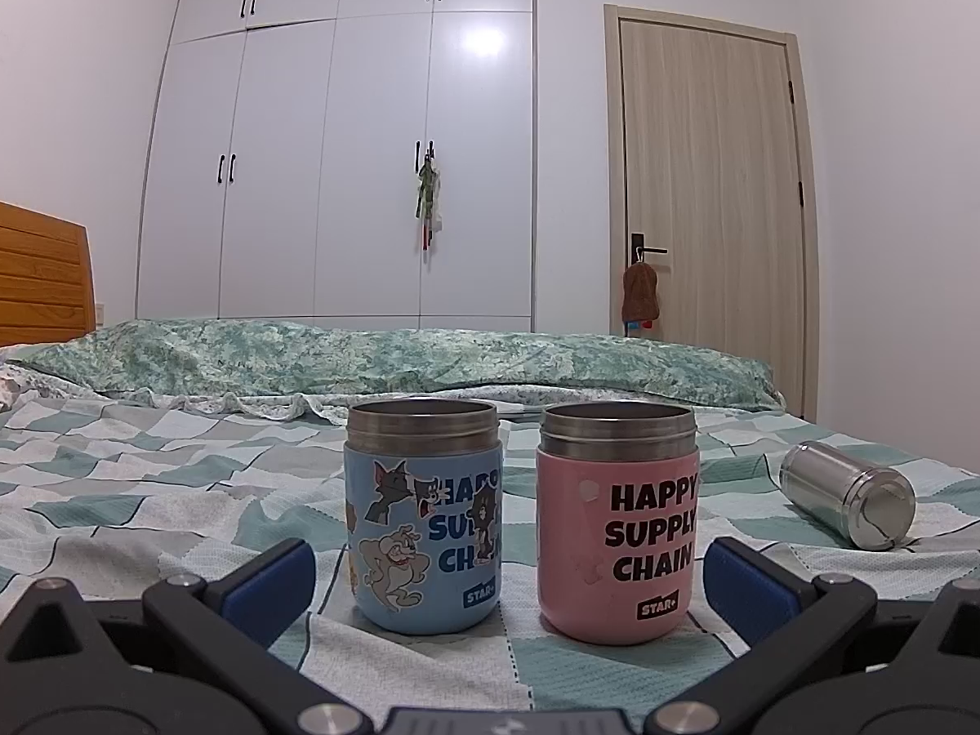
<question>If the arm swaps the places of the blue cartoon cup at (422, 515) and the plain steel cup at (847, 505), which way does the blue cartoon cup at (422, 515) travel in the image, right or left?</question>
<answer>right</answer>
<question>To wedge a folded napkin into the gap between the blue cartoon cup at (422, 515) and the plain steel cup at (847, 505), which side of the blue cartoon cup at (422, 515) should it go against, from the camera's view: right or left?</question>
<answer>right</answer>
